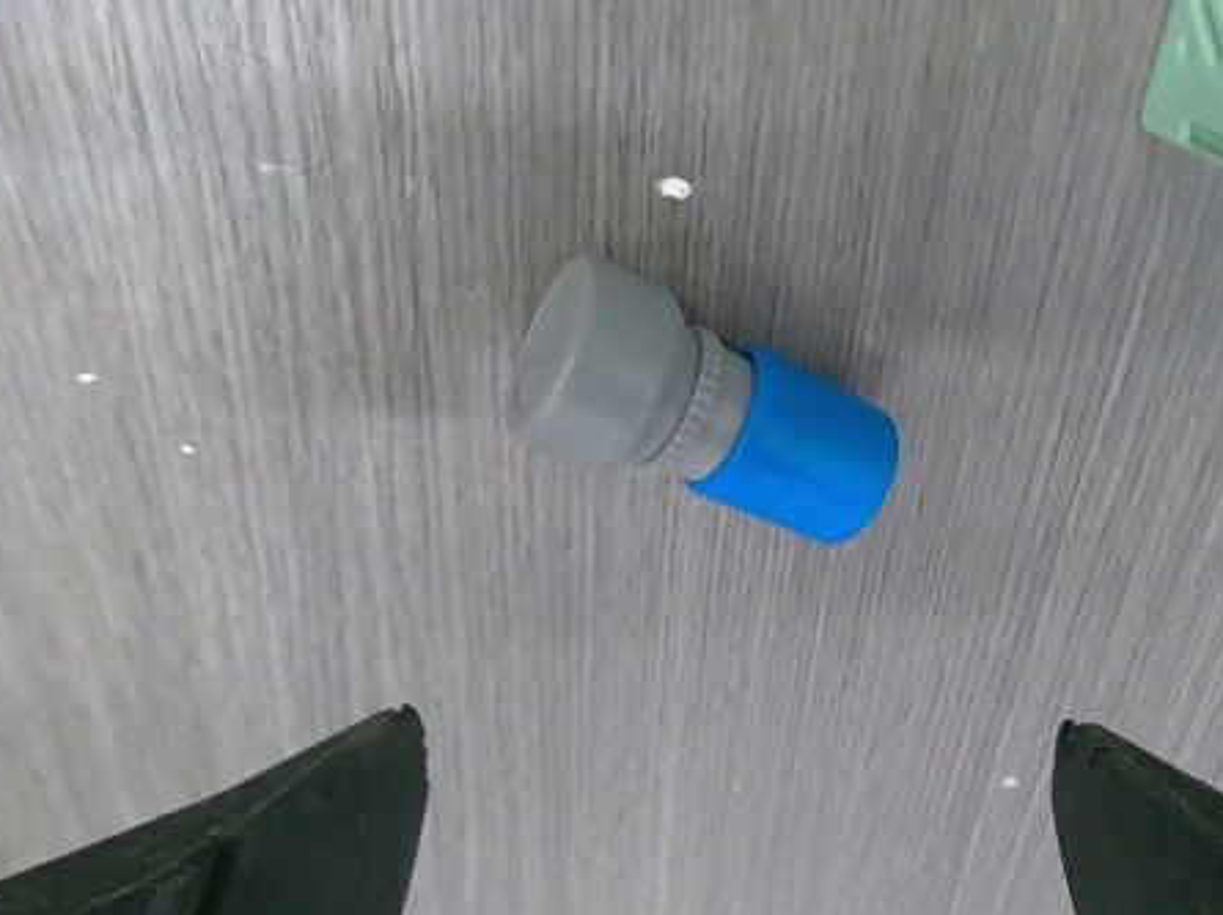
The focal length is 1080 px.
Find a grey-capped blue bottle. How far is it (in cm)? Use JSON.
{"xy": [619, 383], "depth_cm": 16.2}
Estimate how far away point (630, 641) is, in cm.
23.1
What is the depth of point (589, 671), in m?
0.23
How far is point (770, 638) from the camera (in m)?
0.24
